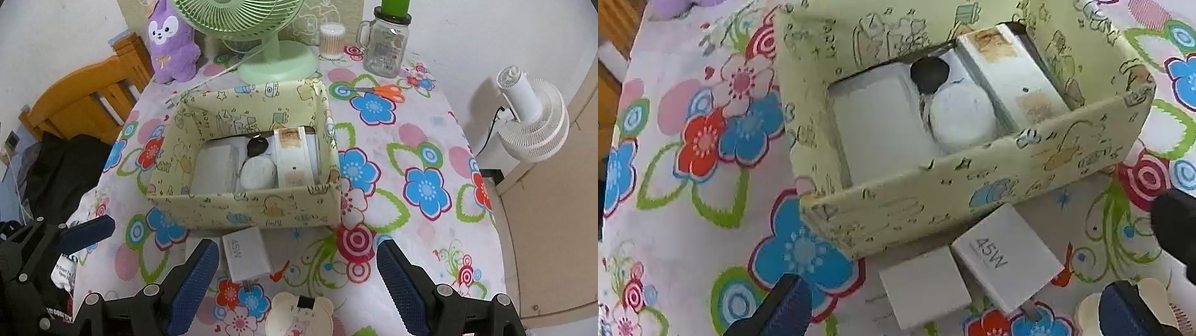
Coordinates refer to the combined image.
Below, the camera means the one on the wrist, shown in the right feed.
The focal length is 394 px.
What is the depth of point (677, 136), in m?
0.301
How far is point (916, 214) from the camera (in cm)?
20.8
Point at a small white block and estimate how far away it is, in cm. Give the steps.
Pixel: (926, 287)
Edge pixels: (889, 302), (960, 273)
Span in the image = sqrt((960 - 889)^2 + (302 - 273)^2) = 77 px
True span ≈ 4.5 cm
Depth = focal length * true span / span in the image = 394 * 4.5 / 77 = 23.0 cm
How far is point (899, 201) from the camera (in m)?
0.185
